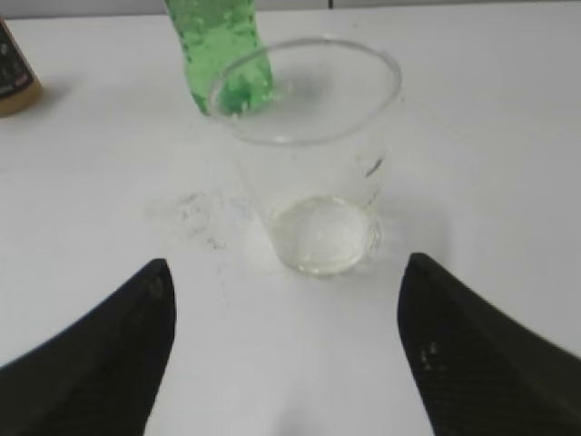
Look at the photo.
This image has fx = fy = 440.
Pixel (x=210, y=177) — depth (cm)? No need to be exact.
The camera is 27 centimetres from pixel (x=210, y=177).
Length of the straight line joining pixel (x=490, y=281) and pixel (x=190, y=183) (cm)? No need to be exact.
17 centimetres
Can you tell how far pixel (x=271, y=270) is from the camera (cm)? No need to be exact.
22 centimetres or so.
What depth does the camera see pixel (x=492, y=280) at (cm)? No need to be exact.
Its depth is about 20 centimetres.
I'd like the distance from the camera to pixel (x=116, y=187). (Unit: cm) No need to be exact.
Its depth is about 28 centimetres.
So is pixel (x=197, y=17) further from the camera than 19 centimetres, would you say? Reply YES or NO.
YES.
